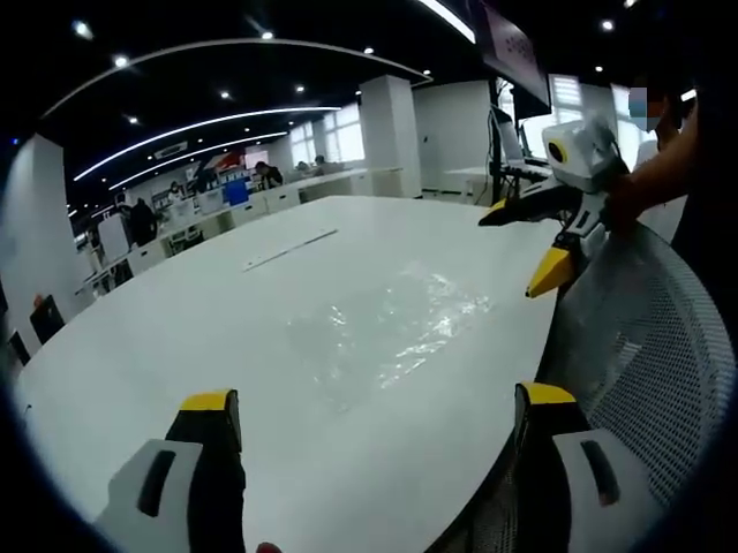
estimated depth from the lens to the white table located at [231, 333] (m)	0.33
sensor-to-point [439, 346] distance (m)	0.27
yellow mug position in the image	can't see any yellow mug
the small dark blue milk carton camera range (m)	no small dark blue milk carton in view
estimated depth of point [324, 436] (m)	0.18
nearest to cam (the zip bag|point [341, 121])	zip bag
